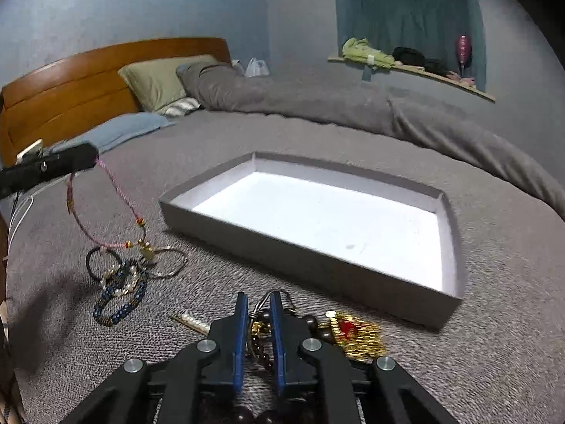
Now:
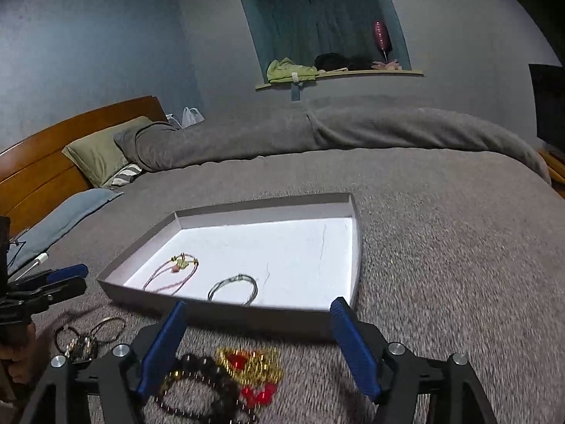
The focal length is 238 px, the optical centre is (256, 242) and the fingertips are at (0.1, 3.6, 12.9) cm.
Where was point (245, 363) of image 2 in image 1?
[358, 332]
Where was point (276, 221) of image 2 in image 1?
[359, 192]
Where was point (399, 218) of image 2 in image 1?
[473, 231]
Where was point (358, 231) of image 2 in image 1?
[452, 230]
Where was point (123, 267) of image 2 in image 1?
[193, 193]
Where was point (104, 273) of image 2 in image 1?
[169, 194]
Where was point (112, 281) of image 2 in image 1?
[179, 204]
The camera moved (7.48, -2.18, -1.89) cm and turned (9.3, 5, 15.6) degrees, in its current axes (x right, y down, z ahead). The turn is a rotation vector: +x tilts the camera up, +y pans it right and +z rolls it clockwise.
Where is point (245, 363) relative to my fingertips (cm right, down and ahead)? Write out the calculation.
Match in image 1: (358, 332)
Lens distortion: too large to triangulate
Depth by eye ≈ 14.9 cm
Right of the camera ≈ -0.7 cm
Down from the camera ≈ 8.3 cm
From the fingertips = (right, down, depth) − fingertips = (-0.7, 8.3, 14.9) − (0.1, 3.6, 12.9) = (-0.8, 4.7, 2.0) cm
Between the fingers? no
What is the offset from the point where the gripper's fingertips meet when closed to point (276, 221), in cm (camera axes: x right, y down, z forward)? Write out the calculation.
Match in image 1: (359, 192)
Lens distortion: too large to triangulate
Depth by eye ≈ 33.2 cm
Right of the camera = (x − centre x) × depth / focal length = (276 − 256) × 33.2 / 238 = 2.8 cm
Down from the camera = (y − centre y) × depth / focal length = (221 − 242) × 33.2 / 238 = -2.9 cm
From the fingertips = (right, down, depth) − fingertips = (2.8, -2.9, 33.2) − (0.1, 3.6, 12.9) = (2.7, -6.5, 20.3) cm
Between the fingers? no
